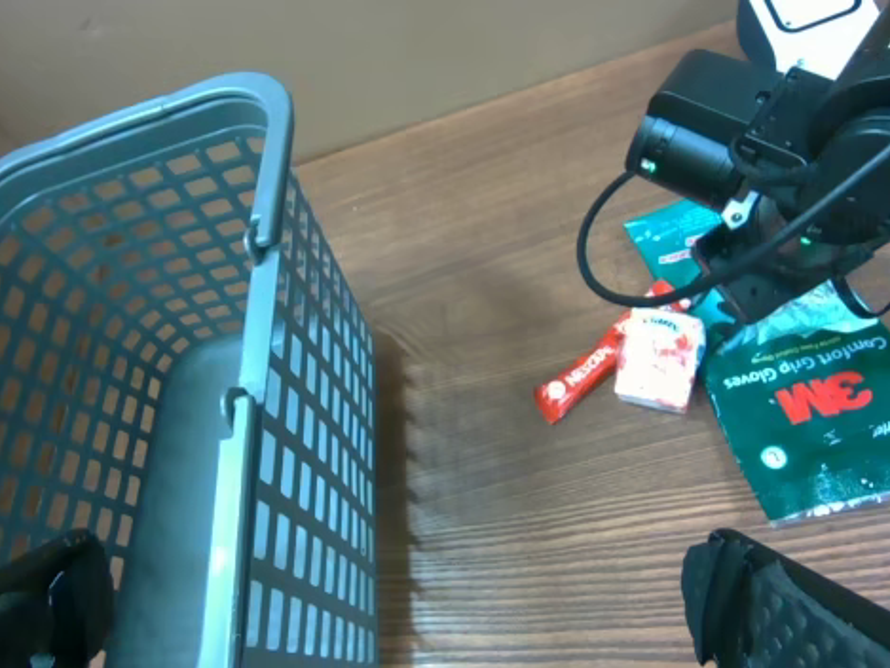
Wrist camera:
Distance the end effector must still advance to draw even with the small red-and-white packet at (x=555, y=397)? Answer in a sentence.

In the gripper's forward direction, the gap from the tips to the small red-and-white packet at (x=555, y=397) measures 36.8 cm.

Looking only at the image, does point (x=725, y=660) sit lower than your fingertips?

Yes.

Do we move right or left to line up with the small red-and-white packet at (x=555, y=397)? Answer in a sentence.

With respect to the fingers, the small red-and-white packet at (x=555, y=397) is located on the right.

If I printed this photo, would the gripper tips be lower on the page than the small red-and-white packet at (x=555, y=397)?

Yes.

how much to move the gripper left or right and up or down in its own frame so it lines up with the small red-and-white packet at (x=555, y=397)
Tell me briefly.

Shift 12.2 cm to the right and 19.2 cm down.

